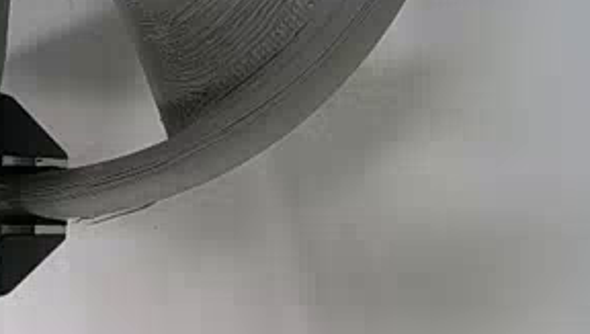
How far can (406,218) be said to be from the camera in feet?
0.854

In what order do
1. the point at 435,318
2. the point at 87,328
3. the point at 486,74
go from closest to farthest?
the point at 87,328, the point at 435,318, the point at 486,74

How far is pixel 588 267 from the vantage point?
275 millimetres

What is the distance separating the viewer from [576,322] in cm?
26.9

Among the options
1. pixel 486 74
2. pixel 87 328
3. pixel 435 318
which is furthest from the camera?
pixel 486 74

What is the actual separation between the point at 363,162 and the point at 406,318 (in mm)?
91

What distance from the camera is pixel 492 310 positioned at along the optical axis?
0.261m

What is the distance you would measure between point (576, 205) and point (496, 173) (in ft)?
0.171

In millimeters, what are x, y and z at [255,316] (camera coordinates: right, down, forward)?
(-22, 83, 239)

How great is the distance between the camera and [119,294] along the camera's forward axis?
22.8 cm

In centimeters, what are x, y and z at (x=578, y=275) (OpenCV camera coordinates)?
(16.4, 6.4, 27.3)

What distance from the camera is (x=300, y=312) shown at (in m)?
0.243

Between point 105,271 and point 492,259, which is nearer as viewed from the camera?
point 105,271

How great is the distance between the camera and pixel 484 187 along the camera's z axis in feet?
0.887

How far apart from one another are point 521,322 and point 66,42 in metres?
0.303

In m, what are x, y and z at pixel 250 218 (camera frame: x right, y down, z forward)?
(-0.025, 0.029, 0.246)

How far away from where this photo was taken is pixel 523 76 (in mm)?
284

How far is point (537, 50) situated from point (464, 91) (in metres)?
0.054

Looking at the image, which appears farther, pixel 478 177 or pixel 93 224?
pixel 478 177

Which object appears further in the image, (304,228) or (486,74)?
(486,74)

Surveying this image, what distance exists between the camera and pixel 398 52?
27.4 cm

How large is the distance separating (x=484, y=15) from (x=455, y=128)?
2.86 inches

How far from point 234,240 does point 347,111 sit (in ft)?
0.324
